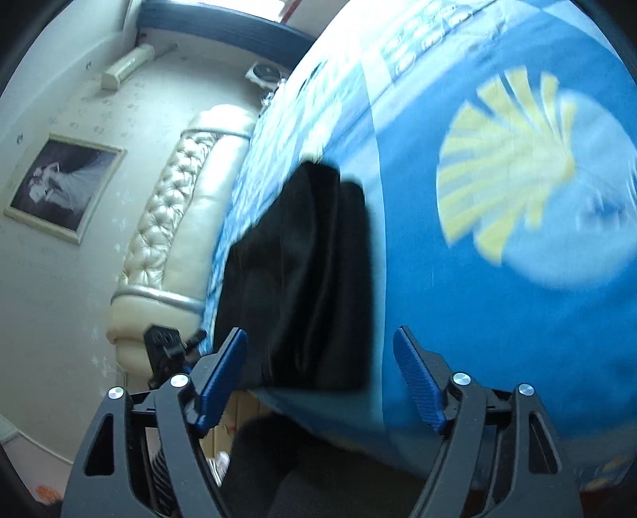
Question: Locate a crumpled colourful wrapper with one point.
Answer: No crumpled colourful wrapper in view, so I can't say.

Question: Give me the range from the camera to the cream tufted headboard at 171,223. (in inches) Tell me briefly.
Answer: About 47.7 in from the camera.

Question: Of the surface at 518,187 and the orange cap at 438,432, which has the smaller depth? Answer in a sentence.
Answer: I'd need a view that shows the orange cap, and this one doesn't.

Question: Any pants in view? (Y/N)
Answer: Y

